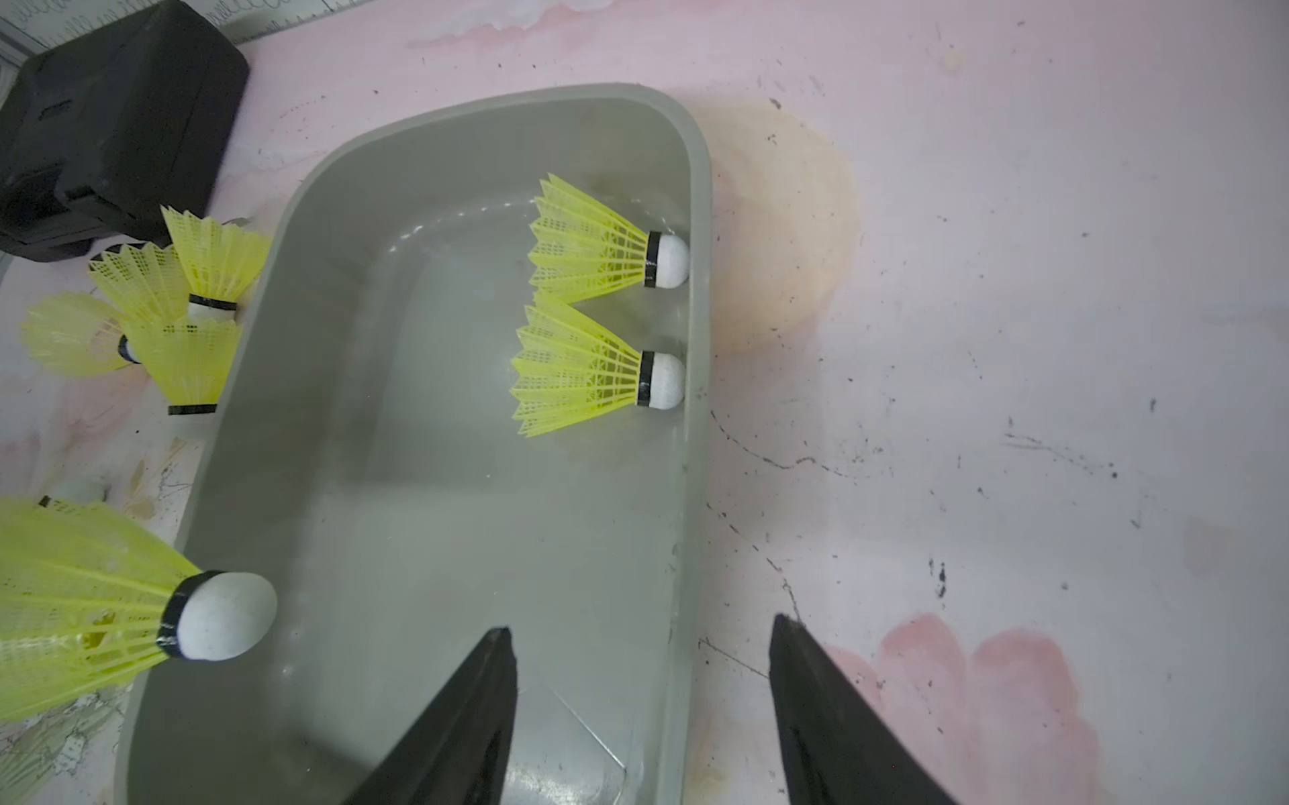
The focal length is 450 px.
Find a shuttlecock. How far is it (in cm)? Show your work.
Pixel: (593, 255)
Edges: (531, 224), (656, 286)
Size in the image = √((656 - 531)² + (286 - 224)²) = 140 px
Physical size ≈ 6.7 cm
Distance = focal length · physical size / size in the image = 450 · 6.7 / 140 = 21.5 cm
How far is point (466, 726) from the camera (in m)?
0.071
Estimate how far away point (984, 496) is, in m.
0.185
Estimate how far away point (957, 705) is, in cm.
17.1
